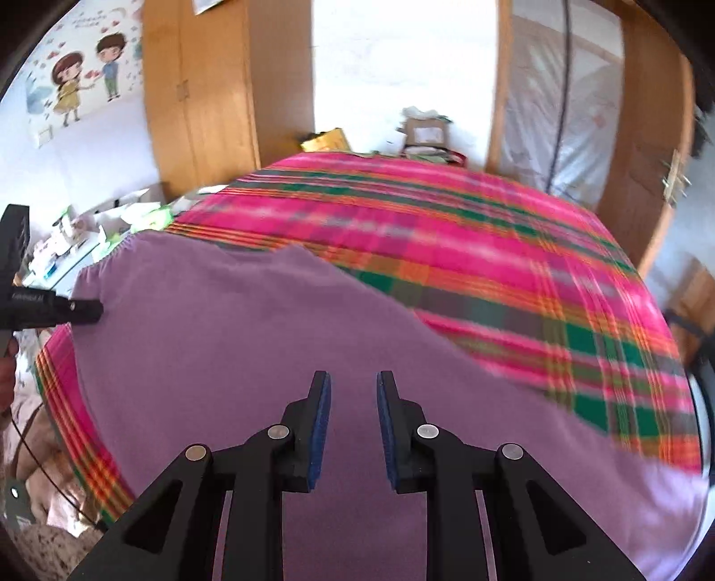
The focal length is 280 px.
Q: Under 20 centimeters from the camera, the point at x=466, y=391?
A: Yes.
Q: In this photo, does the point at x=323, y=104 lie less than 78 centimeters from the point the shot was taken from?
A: No.
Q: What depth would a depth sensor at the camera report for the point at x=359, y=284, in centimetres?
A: 21.3
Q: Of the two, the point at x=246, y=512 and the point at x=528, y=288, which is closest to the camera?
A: point at x=246, y=512
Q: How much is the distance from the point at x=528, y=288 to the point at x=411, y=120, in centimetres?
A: 119.1
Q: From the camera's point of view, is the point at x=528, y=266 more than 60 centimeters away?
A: No.
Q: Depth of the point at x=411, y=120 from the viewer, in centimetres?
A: 106.1
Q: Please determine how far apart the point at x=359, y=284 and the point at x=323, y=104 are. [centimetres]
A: 151.9
